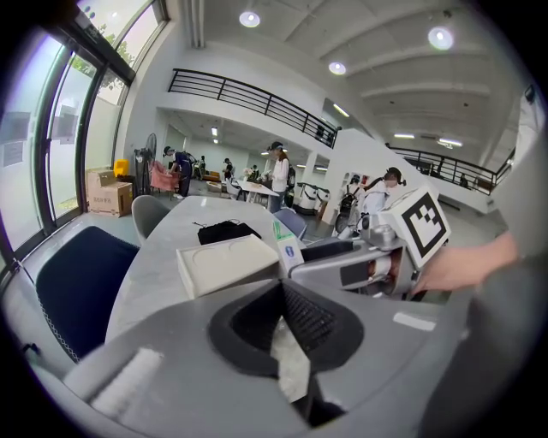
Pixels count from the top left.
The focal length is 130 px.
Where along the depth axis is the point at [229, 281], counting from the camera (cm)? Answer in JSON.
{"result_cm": 24.1}
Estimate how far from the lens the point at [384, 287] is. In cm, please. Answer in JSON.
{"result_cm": 11.9}
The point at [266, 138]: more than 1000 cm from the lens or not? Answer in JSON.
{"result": false}
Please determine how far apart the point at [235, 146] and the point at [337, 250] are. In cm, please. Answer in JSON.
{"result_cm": 627.0}
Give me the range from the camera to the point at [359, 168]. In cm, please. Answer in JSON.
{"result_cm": 358.4}
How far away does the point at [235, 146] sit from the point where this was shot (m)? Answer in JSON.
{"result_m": 5.206}
